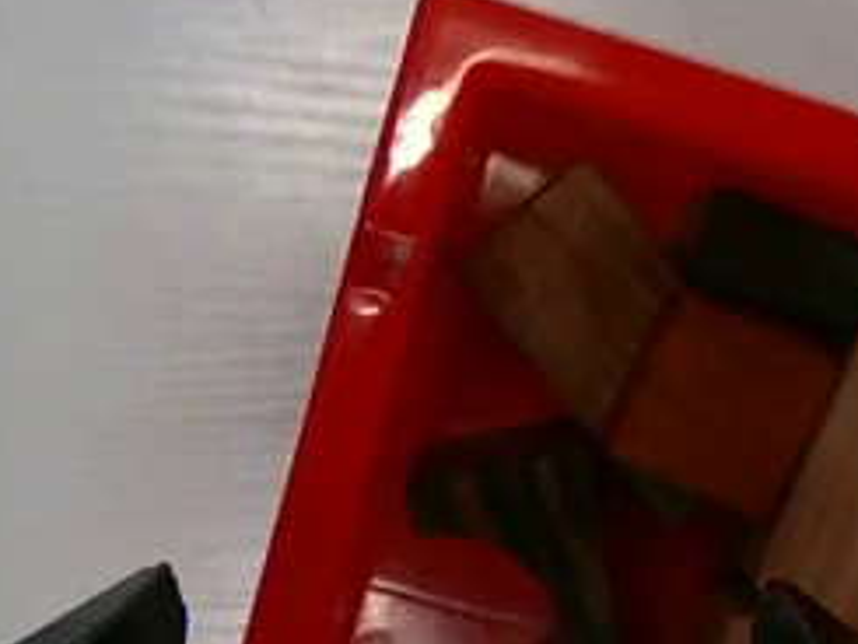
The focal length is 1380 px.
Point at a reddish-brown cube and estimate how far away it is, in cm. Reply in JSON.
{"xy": [719, 404], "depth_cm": 22.4}
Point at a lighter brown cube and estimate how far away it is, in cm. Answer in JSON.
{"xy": [565, 285], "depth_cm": 23.3}
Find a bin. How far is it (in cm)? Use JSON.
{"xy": [292, 642], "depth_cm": 18.4}
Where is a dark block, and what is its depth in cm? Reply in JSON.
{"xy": [793, 253], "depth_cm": 22.1}
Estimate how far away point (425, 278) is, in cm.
18.1
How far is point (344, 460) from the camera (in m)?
0.180
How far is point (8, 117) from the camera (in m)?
0.248
